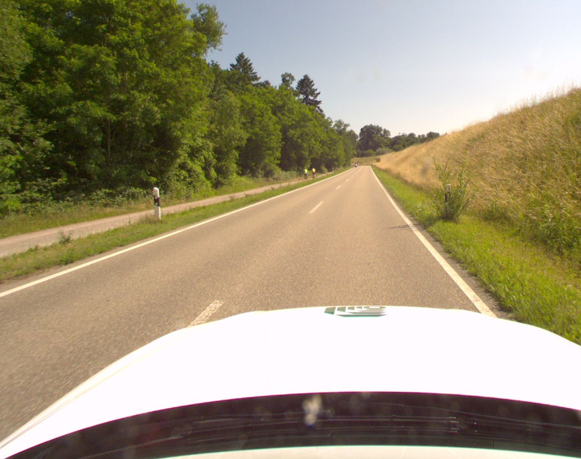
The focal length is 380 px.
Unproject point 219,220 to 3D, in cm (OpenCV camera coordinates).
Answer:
(-199, -33, 1159)

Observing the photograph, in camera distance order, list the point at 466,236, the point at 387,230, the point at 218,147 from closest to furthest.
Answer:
1. the point at 466,236
2. the point at 387,230
3. the point at 218,147

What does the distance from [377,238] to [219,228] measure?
13.9ft

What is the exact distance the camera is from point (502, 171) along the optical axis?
11490 mm

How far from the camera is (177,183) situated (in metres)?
23.5

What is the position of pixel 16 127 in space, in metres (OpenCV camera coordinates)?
(-9.16, -3.54, 14.06)

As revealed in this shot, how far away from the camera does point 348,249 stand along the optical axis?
22.6 feet

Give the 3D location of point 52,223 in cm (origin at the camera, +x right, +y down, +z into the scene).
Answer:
(-802, -34, 1462)

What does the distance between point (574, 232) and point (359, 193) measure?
13.6 meters

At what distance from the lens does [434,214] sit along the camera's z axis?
943 centimetres

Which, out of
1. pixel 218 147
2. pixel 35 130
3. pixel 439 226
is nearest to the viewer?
pixel 439 226

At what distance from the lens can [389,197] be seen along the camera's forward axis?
1695 cm

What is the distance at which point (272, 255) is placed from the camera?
679 cm

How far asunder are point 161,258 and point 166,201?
15.1 metres

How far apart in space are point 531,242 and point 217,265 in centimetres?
551

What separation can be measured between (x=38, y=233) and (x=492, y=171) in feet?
47.1

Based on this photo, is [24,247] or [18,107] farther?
[18,107]

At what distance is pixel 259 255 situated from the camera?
6777 millimetres

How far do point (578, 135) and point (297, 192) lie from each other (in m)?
15.8

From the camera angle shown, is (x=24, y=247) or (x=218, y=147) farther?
(x=218, y=147)

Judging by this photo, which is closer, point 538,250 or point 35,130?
point 538,250

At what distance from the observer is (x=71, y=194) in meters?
17.0

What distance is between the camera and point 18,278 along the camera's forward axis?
614 centimetres
